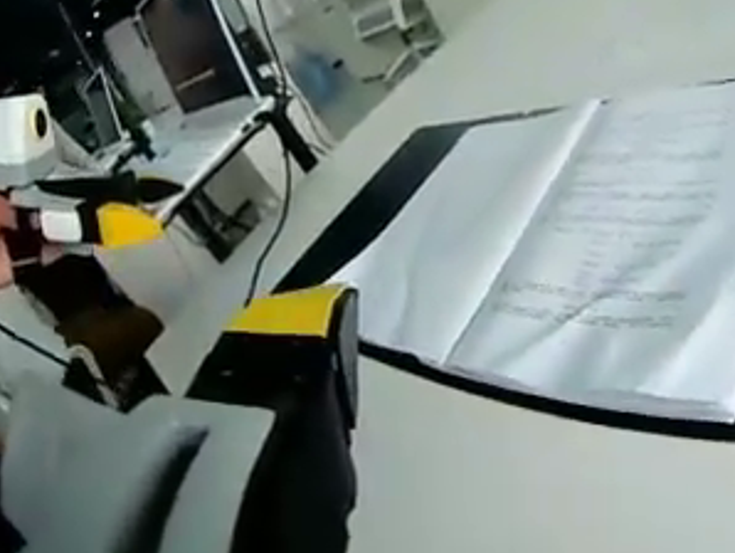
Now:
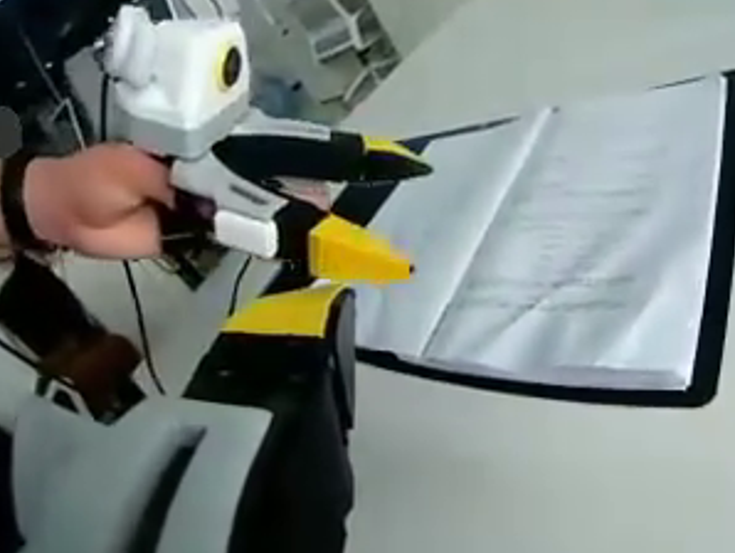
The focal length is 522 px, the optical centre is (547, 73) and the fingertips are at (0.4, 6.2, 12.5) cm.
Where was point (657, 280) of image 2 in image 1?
[709, 298]
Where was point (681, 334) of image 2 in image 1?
[734, 360]
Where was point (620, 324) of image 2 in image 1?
[667, 345]
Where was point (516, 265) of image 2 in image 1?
[555, 270]
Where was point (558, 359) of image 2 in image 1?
[597, 379]
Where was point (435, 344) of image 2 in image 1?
[461, 351]
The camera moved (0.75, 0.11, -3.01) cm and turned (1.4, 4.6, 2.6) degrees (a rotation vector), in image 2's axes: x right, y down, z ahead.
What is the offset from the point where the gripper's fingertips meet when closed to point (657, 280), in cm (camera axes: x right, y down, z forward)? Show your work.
Match in image 1: (709, 298)
Lens distortion: too large to triangulate
Estimated depth ≈ 29.1 cm
Right of the camera ≈ 6.6 cm
Down from the camera ≈ 12.5 cm
From the fingertips = (right, down, depth) − fingertips = (6.6, 12.5, 29.1) − (0.4, 6.2, 12.5) = (6.2, 6.3, 16.6) cm
Between the fingers? no
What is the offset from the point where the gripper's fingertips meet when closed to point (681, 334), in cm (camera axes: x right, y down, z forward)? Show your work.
Match in image 1: (734, 360)
Lens distortion: too large to triangulate
Estimated depth ≈ 25.2 cm
Right of the camera ≈ 7.3 cm
Down from the camera ≈ 14.2 cm
From the fingertips = (right, down, depth) − fingertips = (7.3, 14.2, 25.2) − (0.4, 6.2, 12.5) = (6.9, 8.0, 12.7) cm
Between the fingers? no
